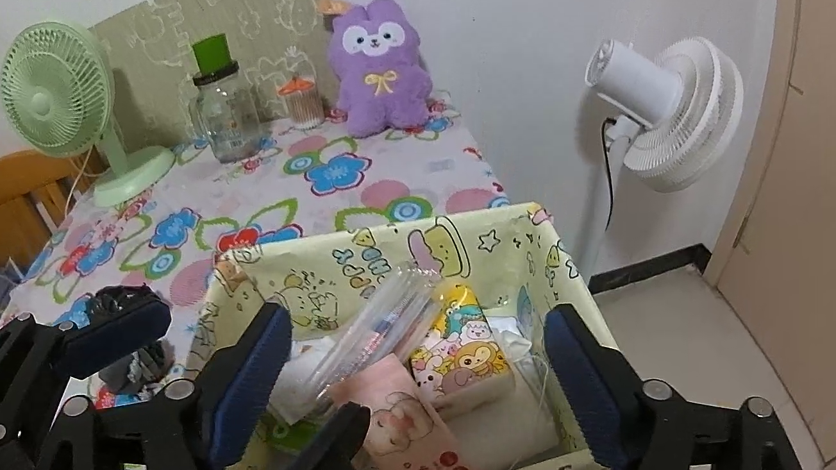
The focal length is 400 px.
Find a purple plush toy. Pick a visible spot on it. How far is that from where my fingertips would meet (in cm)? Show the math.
Where the fingertips would meet: at (419, 314), depth ~ 12.9 cm
Purple plush toy: at (375, 48), depth ~ 52.6 cm
Forward = object depth - fingertip depth = 52.6 - 12.9 = 39.7 cm
Right of the fingertips ~ -5.9 cm
Down from the fingertips ~ -25.8 cm
Total distance = sqrt(forward**2 + right**2 + down**2) = sqrt(39.7**2 + (-5.9)**2 + (-25.8)**2) = 47.7 cm
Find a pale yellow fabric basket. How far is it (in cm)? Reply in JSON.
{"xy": [507, 251], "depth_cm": 23.6}
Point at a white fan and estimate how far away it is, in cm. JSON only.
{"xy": [681, 102], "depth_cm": 51.2}
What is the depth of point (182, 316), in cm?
31.0
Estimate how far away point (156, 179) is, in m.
0.542
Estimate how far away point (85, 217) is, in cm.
48.5
